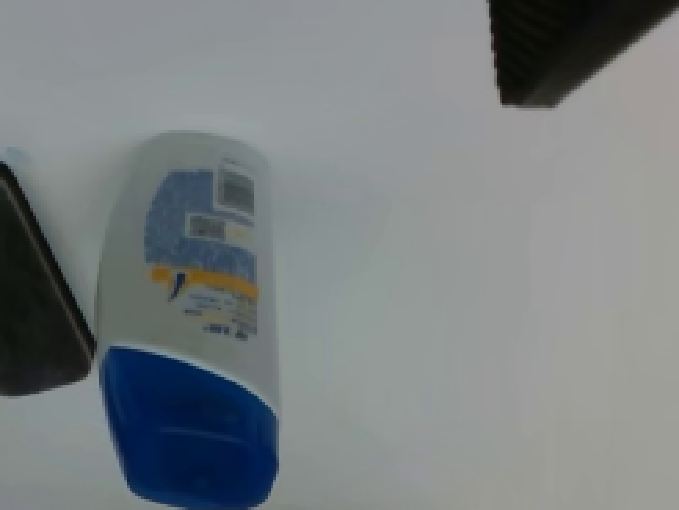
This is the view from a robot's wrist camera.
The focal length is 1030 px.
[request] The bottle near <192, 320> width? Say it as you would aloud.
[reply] Six centimetres.
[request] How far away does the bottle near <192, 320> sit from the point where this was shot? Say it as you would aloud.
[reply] Thirty centimetres.
